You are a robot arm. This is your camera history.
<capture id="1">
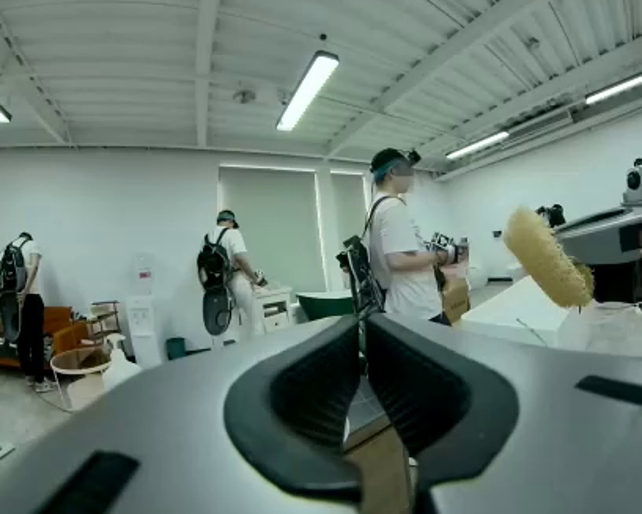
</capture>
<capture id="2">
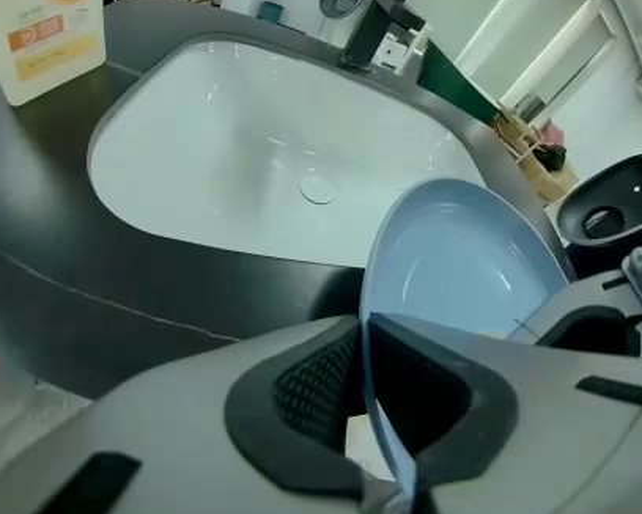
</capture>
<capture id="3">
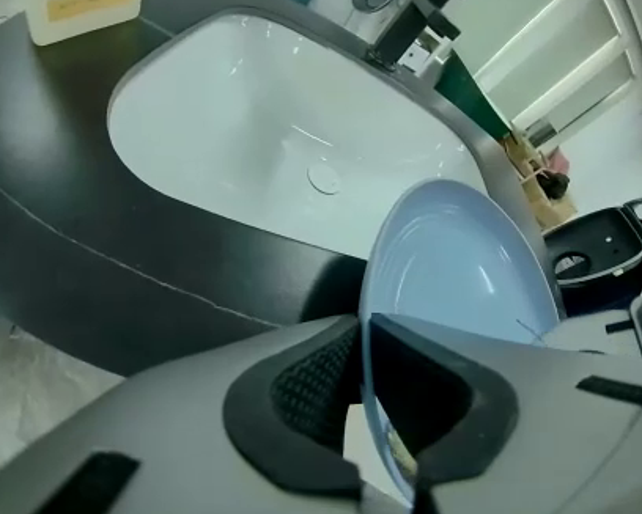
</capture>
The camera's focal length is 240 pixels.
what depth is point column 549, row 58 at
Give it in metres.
It's about 1.40 meters away.
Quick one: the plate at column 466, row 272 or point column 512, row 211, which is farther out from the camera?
Point column 512, row 211 sits farther back.
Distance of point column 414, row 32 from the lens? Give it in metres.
Maybe 0.22 meters.
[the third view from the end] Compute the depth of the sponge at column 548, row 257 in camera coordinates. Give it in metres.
0.13 meters, roughly.
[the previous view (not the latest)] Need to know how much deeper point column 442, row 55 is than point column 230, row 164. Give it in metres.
About 1.24 meters further away.
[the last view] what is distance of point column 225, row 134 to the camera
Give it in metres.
Looks like 0.25 meters.
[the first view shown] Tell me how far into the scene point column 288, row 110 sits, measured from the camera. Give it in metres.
1.99 meters from the camera.
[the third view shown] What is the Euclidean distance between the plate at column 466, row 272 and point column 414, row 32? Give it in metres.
Around 0.33 meters.
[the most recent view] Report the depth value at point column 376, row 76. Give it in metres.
The depth is 0.27 meters.
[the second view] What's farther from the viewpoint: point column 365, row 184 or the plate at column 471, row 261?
My answer is point column 365, row 184.
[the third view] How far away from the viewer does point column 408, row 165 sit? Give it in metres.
Its depth is about 0.36 meters.
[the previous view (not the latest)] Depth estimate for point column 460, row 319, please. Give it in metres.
Close to 0.16 meters.
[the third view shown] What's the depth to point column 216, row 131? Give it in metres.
It's roughly 0.23 meters from the lens.
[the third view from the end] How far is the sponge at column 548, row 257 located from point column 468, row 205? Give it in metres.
roughly 5.35 meters
